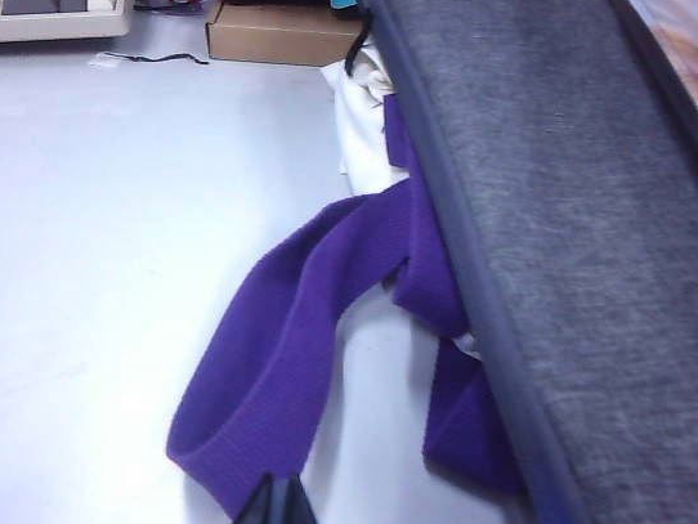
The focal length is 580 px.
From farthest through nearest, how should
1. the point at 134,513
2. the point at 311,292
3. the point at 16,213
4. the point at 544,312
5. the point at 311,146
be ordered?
the point at 311,146
the point at 16,213
the point at 311,292
the point at 134,513
the point at 544,312

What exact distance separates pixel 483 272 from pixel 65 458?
0.547ft

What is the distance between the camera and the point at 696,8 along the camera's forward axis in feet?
1.023

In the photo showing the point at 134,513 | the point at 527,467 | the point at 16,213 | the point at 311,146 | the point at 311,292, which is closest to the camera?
the point at 527,467

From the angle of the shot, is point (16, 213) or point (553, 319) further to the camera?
point (16, 213)

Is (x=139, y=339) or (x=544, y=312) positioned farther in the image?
(x=139, y=339)

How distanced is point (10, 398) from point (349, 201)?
0.164m

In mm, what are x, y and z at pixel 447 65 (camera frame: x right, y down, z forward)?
(45, -89, 266)

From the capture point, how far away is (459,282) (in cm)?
20.1

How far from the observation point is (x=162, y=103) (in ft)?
1.332

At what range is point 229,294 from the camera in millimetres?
282

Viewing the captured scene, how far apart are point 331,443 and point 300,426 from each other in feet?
0.113

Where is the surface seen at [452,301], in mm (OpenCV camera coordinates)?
(39, 15, 220)

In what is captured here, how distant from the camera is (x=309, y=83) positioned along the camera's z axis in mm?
443

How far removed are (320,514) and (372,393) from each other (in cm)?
5.6

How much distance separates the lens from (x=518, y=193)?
214mm

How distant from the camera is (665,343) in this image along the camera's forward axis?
0.169 meters

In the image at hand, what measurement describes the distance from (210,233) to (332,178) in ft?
0.282

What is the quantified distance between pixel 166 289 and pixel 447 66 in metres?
0.168

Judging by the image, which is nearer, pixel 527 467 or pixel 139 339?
pixel 527 467

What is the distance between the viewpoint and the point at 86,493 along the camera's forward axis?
8.22 inches

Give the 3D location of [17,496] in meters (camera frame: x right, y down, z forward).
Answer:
(-0.117, 0.083, 0.205)

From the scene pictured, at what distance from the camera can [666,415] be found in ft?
0.495
